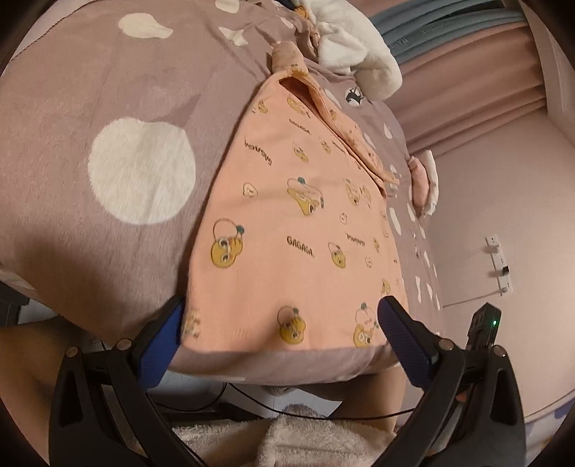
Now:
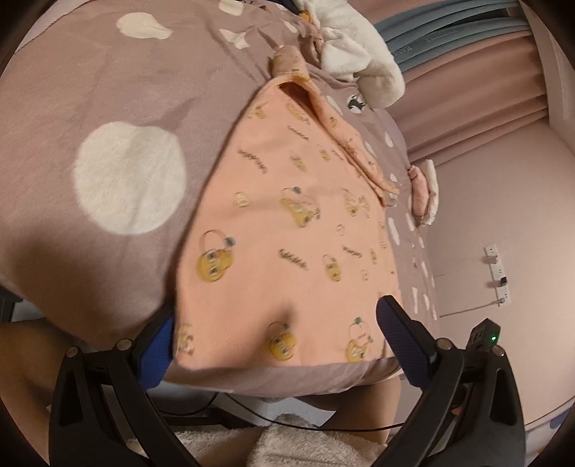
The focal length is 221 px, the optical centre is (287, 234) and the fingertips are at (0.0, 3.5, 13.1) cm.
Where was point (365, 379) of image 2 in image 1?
[371, 366]
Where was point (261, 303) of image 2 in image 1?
[271, 288]
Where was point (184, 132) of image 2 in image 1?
[192, 126]
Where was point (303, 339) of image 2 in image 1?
[312, 323]
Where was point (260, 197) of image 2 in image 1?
[267, 187]
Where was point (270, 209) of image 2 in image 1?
[276, 199]
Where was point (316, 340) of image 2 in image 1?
[324, 325]
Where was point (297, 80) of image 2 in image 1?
[297, 75]
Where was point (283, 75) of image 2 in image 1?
[283, 71]
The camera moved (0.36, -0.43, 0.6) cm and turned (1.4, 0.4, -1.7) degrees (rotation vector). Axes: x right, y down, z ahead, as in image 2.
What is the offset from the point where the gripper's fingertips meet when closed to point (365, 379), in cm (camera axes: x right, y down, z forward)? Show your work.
Match in image 1: (371, 366)
Lens distortion: too large to triangulate
Estimated depth ~ 22.4 cm
Right of the camera ~ 9.9 cm
Down from the camera ~ 18.4 cm
From the fingertips = (right, down, depth) - fingertips = (9.9, 18.4, 22.4) - (0.0, 3.5, 13.1) = (9.9, 14.9, 9.3) cm
Between the fingers? no
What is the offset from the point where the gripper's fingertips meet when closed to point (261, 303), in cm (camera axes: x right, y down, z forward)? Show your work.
Match in image 1: (271, 288)
Lens distortion: small
With the camera's turn undone = (271, 288) rotated by (-1.4, -0.4, 1.7) degrees = (268, 293)
Disparity in y = 293 - 303 = -10 px
Pixels from centre = 293 - 234 = 59 px
Depth = (focal length * move down - pixels from centre * move ahead) / disparity = (221 * (-0.43) - 59 * 0.6) / (-10) = (-95.03 - 35.4) / (-10) = -130.43 / (-10) = 13.0 cm
Right of the camera ~ -1.6 cm
Down from the camera ~ 4.2 cm
From the fingertips = (right, down, depth) - fingertips = (-1.6, 4.2, 13.0) - (0.0, 3.5, 13.1) = (-1.6, 0.7, -0.1) cm
Between the fingers? yes
